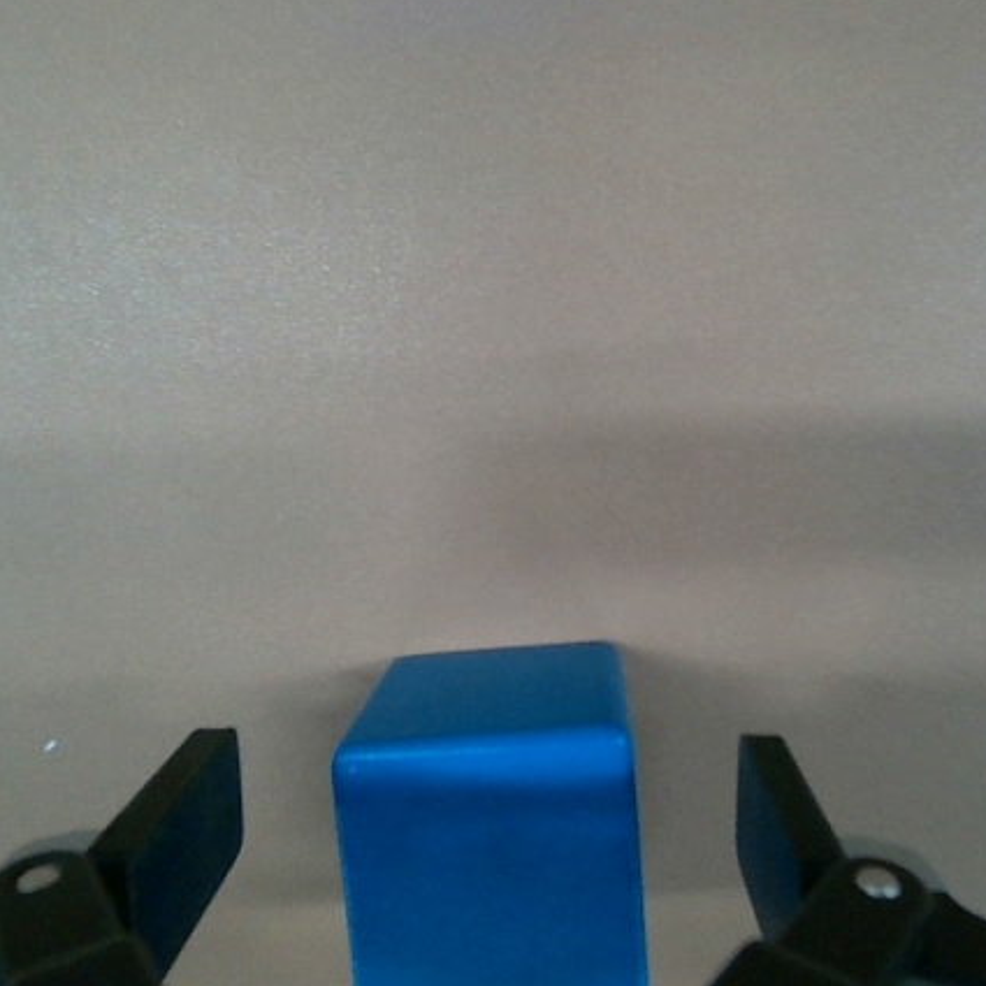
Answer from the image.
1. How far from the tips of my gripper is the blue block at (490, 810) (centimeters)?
1.8
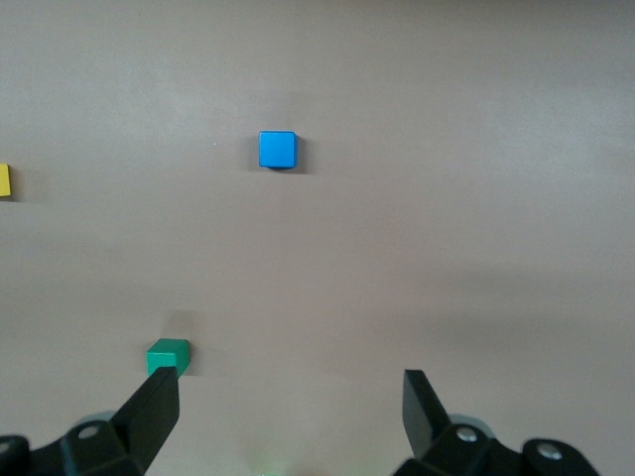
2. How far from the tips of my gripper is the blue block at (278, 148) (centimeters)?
41.7
